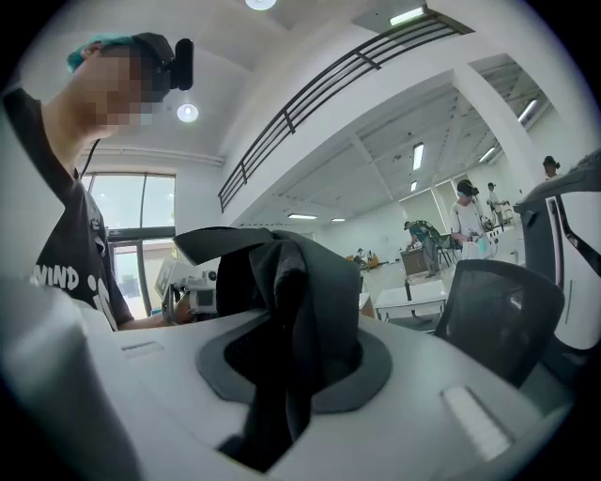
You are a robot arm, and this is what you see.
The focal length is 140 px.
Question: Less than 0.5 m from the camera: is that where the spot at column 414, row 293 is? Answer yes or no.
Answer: No

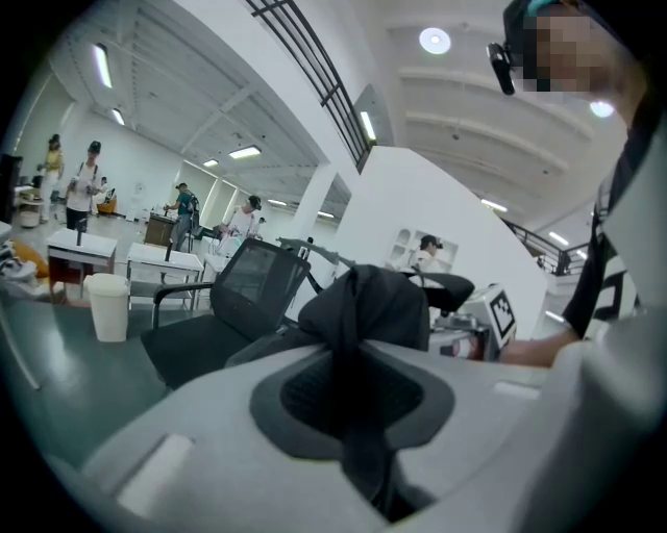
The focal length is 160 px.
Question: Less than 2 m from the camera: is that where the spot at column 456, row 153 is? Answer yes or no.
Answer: No

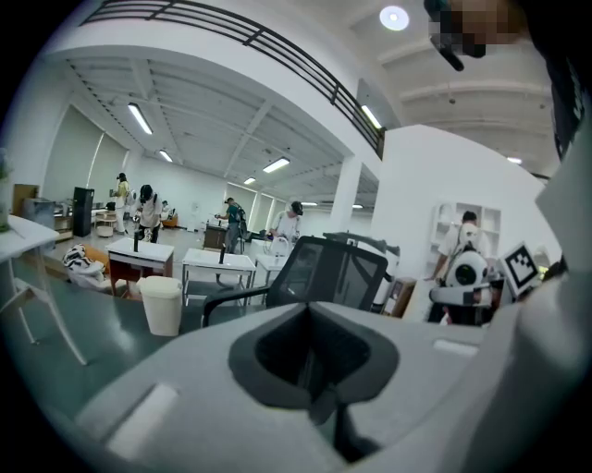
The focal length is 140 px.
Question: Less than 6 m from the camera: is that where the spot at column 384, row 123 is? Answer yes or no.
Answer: Yes

